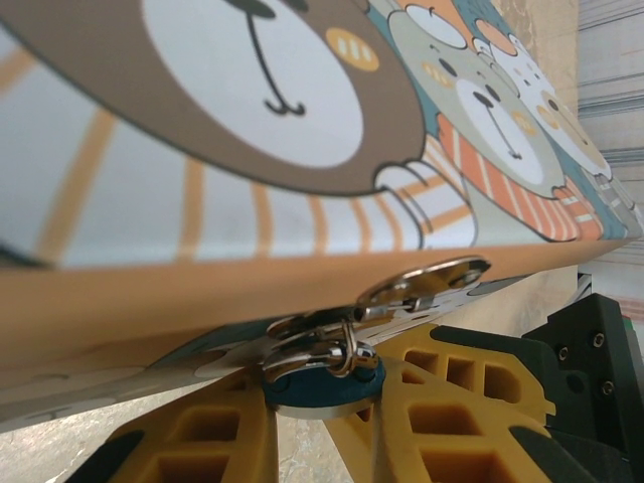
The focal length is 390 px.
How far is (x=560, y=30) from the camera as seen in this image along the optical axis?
1.452ft

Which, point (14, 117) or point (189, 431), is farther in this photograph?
point (189, 431)

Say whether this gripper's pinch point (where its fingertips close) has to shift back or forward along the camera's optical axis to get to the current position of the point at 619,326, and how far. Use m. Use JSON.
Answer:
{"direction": "forward", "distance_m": 0.035}

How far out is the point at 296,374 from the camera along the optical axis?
0.248 ft

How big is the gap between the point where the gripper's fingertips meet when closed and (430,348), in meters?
0.046

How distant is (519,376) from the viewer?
117mm

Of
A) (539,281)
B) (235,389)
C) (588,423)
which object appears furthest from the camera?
(539,281)

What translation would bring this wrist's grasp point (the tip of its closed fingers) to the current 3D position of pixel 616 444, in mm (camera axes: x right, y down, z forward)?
(84, 24, 16)

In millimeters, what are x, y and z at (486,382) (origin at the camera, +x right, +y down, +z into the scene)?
(53, 45, 123)

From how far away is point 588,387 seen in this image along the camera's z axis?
0.394 feet

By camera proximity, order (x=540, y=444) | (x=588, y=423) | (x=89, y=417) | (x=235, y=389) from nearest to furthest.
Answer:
1. (x=540, y=444)
2. (x=235, y=389)
3. (x=588, y=423)
4. (x=89, y=417)

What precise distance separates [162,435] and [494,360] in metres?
0.098

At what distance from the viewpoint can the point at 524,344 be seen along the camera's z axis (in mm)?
123

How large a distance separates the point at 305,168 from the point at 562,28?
0.541 metres

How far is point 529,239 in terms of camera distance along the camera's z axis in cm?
6.8

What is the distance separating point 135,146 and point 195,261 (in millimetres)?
13

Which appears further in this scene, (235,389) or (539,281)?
(539,281)

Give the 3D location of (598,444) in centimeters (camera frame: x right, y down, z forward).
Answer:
(7.6, 5.6, 10.6)

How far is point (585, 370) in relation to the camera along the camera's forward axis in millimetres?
127

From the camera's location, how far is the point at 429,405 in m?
0.070

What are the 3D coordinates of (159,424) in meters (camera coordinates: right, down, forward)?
(-0.027, 0.031, 0.066)

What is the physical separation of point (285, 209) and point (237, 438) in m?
0.041

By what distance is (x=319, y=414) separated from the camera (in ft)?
0.237

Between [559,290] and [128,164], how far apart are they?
0.573 m

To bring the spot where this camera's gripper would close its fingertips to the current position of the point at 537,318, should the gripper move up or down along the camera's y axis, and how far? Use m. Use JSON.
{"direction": "down", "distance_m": 0.058}

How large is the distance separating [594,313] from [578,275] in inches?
21.64

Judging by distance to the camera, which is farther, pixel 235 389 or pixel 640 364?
pixel 640 364
